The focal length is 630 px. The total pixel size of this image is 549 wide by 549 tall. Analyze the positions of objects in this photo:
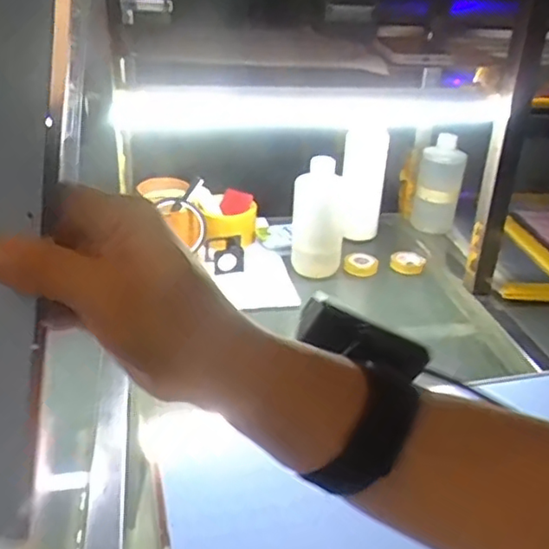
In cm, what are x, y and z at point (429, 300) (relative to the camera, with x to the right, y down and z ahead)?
(22.9, 3.8, 93.8)

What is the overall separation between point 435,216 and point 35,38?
91.2 centimetres

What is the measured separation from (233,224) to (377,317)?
27.9 cm

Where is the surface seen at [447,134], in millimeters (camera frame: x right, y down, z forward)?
(305, -247, 1108)

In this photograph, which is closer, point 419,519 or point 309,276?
point 419,519

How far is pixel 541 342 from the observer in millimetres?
849

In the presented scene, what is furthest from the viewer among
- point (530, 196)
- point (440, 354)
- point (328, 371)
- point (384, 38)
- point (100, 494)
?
point (384, 38)

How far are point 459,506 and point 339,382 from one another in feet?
0.307

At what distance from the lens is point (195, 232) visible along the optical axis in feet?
3.025

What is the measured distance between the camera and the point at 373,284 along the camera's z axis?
971 mm

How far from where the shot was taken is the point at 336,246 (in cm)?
96.3

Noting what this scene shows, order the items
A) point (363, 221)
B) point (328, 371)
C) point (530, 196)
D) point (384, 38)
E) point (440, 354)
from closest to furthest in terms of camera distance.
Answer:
1. point (328, 371)
2. point (440, 354)
3. point (363, 221)
4. point (530, 196)
5. point (384, 38)

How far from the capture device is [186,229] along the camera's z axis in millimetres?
916

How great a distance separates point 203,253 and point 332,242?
0.200 meters

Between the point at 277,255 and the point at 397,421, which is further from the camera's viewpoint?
the point at 277,255

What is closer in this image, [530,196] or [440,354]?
[440,354]

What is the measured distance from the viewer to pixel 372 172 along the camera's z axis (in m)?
1.032

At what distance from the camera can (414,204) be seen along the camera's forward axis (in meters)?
1.168

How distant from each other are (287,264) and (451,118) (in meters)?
0.371

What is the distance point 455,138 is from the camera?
43.45 inches

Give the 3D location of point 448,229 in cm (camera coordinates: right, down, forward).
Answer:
(31.5, -8.1, 114.1)

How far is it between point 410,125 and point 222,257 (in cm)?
49.1

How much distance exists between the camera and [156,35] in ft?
5.577
